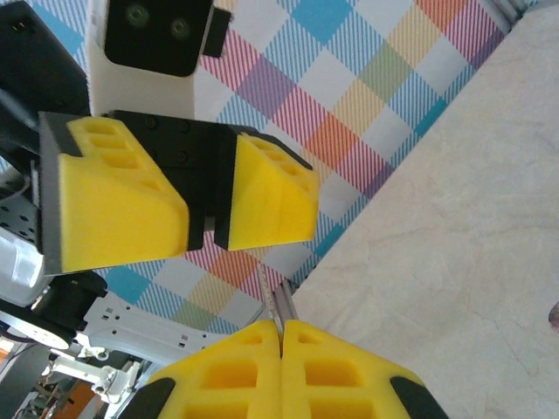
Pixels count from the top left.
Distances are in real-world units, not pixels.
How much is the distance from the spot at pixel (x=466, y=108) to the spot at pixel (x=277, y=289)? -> Best guess: 540 millimeters.
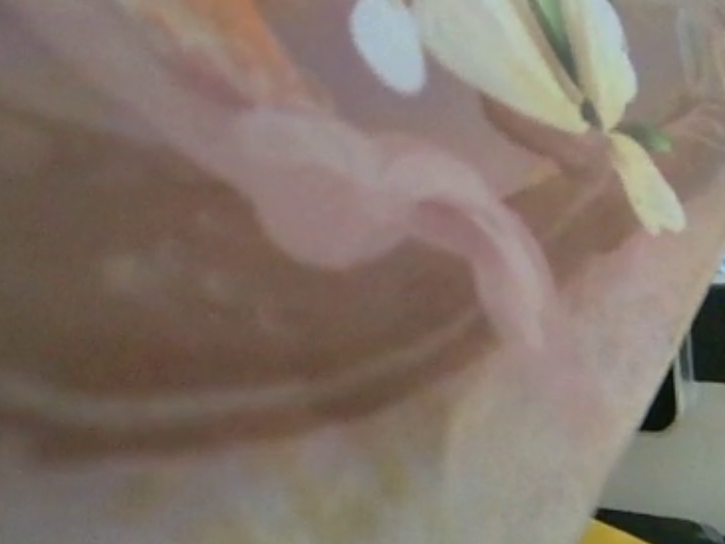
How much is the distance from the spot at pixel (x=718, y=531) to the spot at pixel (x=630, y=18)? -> Best guess: 140 millimeters.
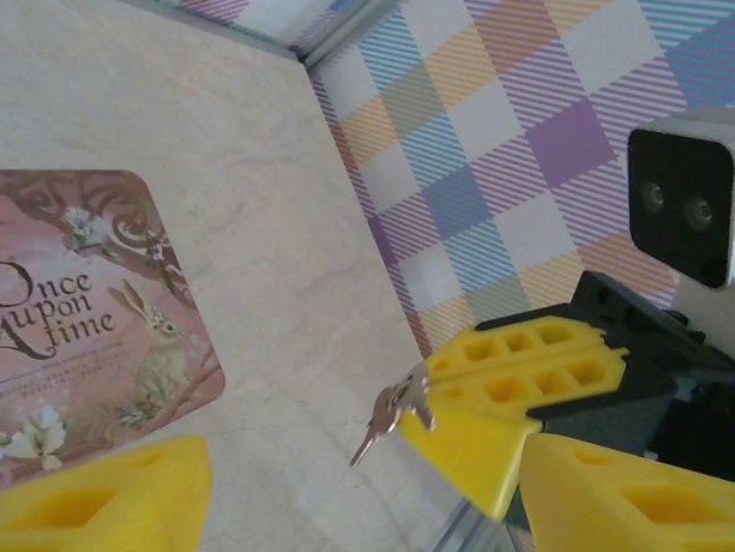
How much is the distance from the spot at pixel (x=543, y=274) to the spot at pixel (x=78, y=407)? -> Best guess: 588 millimeters.
